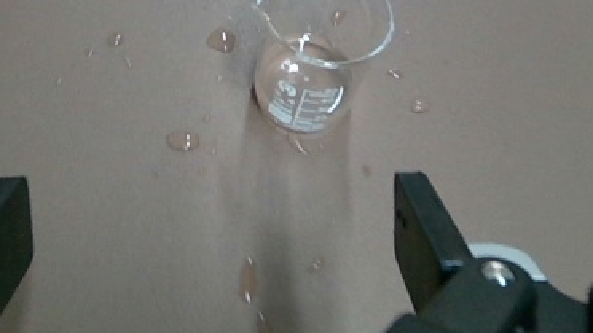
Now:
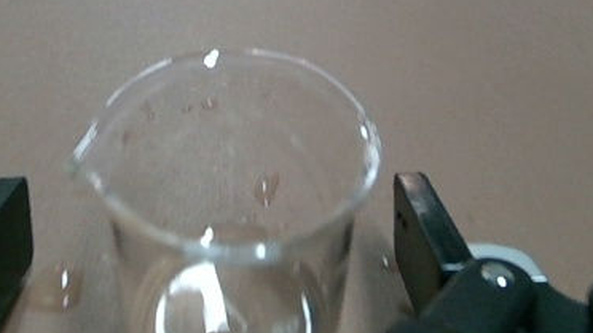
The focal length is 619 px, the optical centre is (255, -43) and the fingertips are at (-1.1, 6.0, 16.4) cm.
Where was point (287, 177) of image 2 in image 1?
[351, 12]
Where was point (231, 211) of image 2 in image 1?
[316, 26]
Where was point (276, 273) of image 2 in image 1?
[332, 71]
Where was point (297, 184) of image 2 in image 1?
[354, 21]
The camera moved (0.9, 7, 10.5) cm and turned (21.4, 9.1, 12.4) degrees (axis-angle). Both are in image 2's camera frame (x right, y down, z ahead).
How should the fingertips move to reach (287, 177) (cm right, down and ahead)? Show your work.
Same point in image 1: (351, 12)
Lens distortion: small
Corrected for the turn = (351, 12) rotated by (-21.4, -9.1, -12.4) degrees = (294, 247)
Disparity in y = 247 - 177 = 70 px
Pixels from centre = 247 - (-43) = 290 px
Depth = (focal length * move down - pixels from centre * move ahead) / disparity = (619 * 7 - 290 * 10.5) / 70 = (4333 - 3045) / 70 = 1288 / 70 = 18.4 cm
Right of the camera = (x - centre x) * depth / focal length = (287 - 255) * 18.4 / 619 = 1.0 cm
Down from the camera = (y - centre y) * depth / focal length = (177 - (-43)) * 18.4 / 619 = 6.5 cm
Offset = (right, down, depth) - fingertips = (1.0, 6.5, 18.4) - (-1.1, 6.0, 16.4) = (2.1, 0.5, 2.0) cm
Would closing now pinch that exact spot? no
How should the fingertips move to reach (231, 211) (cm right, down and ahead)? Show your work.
Same point in image 1: (316, 26)
Lens distortion: small
Corrected for the turn = (316, 26) rotated by (-21.4, -9.1, -12.4) degrees = (261, 274)
Disparity in y = 274 - 211 = 63 px
Pixels from centre = 274 - (-43) = 317 px
Depth = (focal length * move down - pixels from centre * move ahead) / disparity = (619 * 7 - 317 * 10.5) / 63 = (4333 - 3328.5) / 63 = 1004.5 / 63 = 15.9 cm
Right of the camera = (x - centre x) * depth / focal length = (231 - 255) * 15.9 / 619 = -0.6 cm
Down from the camera = (y - centre y) * depth / focal length = (211 - (-43)) * 15.9 / 619 = 6.5 cm
Offset = (right, down, depth) - fingertips = (-0.6, 6.5, 15.9) - (-1.1, 6.0, 16.4) = (0.5, 0.5, -0.5) cm
Would closing now pinch that exact spot? yes
